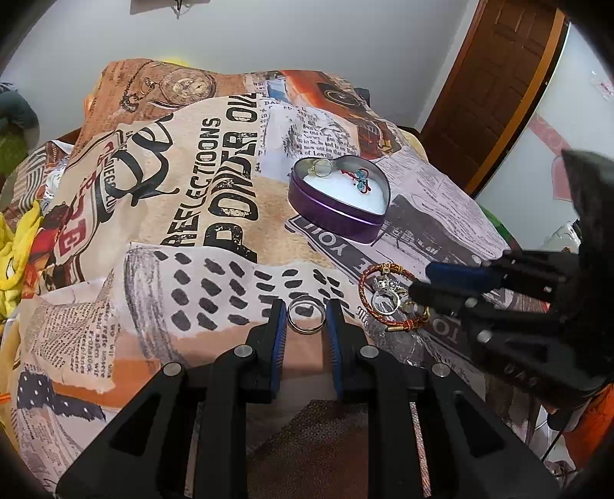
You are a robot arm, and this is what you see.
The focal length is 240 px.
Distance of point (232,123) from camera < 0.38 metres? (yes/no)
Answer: Yes
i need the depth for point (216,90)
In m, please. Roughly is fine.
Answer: Roughly 0.40 metres
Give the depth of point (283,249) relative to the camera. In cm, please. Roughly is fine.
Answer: Roughly 18 centimetres
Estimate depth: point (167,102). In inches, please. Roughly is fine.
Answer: Roughly 13 inches
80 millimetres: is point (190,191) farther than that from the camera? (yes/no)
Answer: Yes
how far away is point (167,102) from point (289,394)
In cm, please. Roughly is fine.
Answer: Roughly 49 centimetres
